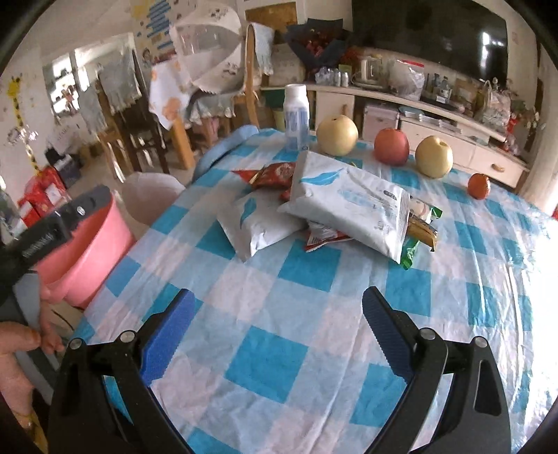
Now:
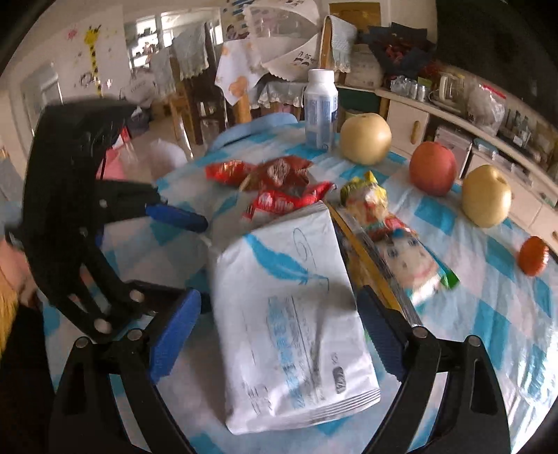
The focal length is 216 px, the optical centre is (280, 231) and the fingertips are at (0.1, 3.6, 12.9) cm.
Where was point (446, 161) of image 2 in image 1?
[402, 140]
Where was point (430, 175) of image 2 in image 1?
[393, 153]
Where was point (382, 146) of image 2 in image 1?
[353, 140]
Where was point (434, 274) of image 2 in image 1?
[428, 211]
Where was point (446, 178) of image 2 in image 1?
[404, 152]
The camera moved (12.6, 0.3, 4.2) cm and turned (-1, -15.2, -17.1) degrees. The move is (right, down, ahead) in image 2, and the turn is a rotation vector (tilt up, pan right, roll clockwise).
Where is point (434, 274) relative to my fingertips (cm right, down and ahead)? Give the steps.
Match in image 1: (428, 211)
Lens distortion: too large to triangulate
Depth by eye ≈ 12.7 cm
Right of the camera ≈ 11.3 cm
Down from the camera ≈ 3.2 cm
Offset = (right, down, depth) − fingertips = (11.3, 3.2, 12.7) − (0.1, 3.6, 12.9) = (11.2, -0.4, -0.2) cm
Would closing now pinch that exact spot? no
